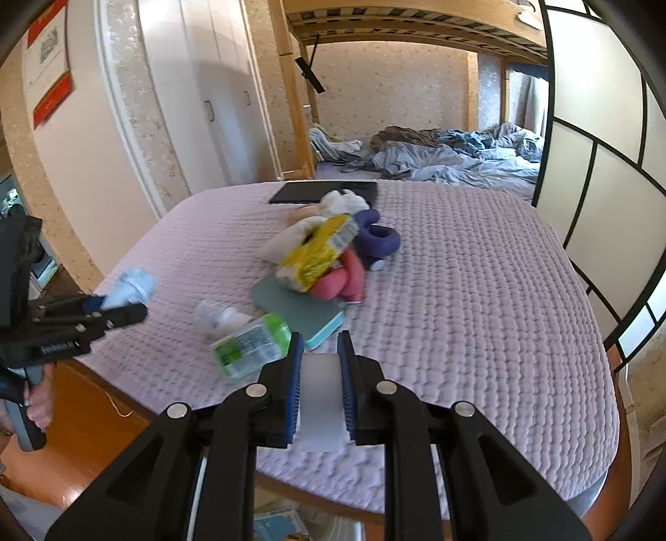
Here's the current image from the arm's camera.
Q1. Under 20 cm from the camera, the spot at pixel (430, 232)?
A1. no

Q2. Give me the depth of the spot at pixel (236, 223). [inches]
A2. around 15.0 in

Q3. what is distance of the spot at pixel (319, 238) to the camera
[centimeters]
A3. around 20.8 cm

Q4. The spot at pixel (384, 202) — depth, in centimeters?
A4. around 35.9 cm

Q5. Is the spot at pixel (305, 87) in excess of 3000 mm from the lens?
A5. no

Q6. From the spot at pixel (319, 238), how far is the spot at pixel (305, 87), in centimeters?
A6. around 237.0 cm

